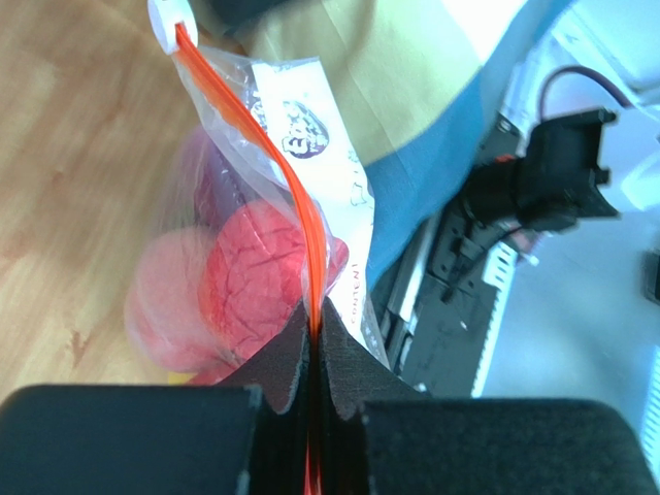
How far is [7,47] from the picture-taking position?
0.893 ft

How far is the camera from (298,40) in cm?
28.5

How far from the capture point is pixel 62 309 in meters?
0.28

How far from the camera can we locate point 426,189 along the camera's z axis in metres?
0.33

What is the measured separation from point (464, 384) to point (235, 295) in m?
0.36

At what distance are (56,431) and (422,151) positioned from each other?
0.30 meters

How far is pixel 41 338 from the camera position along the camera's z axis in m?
0.27

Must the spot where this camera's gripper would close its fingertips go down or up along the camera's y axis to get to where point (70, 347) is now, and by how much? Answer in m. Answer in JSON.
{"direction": "down", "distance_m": 0.045}

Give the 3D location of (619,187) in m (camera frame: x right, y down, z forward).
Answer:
(0.206, -0.043, 0.320)

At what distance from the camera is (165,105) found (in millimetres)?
319

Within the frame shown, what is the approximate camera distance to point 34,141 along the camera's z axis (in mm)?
277

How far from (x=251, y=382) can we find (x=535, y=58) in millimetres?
582

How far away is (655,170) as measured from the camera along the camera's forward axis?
0.31 meters

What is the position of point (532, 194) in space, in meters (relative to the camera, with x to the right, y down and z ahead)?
(0.164, -0.043, 0.364)

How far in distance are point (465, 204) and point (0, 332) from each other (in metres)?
0.39

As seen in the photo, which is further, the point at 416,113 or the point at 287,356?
the point at 416,113

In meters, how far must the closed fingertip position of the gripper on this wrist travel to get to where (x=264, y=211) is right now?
0.04

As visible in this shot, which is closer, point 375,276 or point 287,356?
point 287,356

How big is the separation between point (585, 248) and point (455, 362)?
25.7 centimetres

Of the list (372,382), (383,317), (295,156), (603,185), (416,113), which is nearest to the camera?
(372,382)

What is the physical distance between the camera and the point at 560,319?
0.53 meters

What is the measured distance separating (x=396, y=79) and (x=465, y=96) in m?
0.06

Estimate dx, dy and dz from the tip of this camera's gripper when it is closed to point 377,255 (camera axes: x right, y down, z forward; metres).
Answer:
(0.042, -0.014, 0.196)

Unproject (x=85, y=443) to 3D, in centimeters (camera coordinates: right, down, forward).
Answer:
(-1.7, 1.4, 3.1)

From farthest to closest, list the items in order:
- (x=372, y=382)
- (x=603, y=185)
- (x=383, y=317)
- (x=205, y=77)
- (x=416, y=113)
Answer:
(x=383, y=317) > (x=603, y=185) > (x=416, y=113) > (x=205, y=77) > (x=372, y=382)

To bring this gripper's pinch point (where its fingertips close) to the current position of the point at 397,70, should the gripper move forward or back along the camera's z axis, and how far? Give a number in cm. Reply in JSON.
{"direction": "forward", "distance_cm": 12.6}

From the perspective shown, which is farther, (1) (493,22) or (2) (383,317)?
(2) (383,317)
